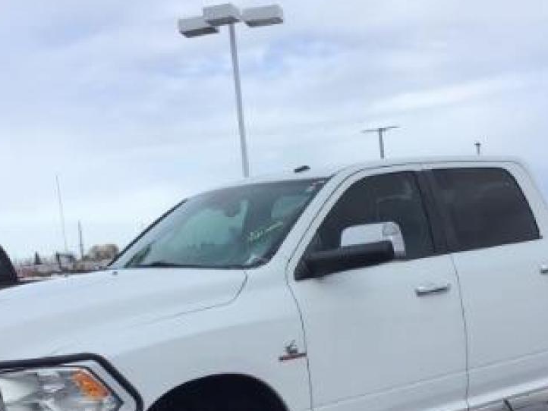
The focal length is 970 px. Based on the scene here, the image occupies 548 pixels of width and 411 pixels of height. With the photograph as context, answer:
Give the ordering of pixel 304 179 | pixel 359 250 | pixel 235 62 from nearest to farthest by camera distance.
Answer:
1. pixel 359 250
2. pixel 304 179
3. pixel 235 62

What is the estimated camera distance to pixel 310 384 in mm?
4387

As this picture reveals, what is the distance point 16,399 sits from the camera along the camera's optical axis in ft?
12.1

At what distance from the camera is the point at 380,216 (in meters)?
5.16

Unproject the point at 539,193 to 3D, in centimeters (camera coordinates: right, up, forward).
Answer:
(164, 7, 600)

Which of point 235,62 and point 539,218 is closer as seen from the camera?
point 539,218

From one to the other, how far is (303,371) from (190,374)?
0.62 m

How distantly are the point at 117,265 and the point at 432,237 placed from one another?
5.87ft

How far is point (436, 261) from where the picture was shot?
5.11 m

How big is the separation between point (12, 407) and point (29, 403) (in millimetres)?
63

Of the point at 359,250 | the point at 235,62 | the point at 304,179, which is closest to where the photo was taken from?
the point at 359,250

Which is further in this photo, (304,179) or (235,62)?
(235,62)

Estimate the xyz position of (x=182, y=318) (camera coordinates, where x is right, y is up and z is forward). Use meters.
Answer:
(-0.39, -0.48, 4.08)

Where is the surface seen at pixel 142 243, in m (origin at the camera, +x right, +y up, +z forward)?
(-0.77, -0.23, 5.70)

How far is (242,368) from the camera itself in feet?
13.6

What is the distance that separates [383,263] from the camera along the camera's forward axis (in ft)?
15.7

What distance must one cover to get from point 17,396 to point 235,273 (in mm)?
1181

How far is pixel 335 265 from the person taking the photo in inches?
174

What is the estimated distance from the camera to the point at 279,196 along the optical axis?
16.9 ft

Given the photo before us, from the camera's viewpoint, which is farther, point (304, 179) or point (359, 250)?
point (304, 179)

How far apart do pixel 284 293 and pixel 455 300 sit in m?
1.12

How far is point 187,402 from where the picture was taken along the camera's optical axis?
4.19 meters

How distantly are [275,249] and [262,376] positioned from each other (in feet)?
2.23
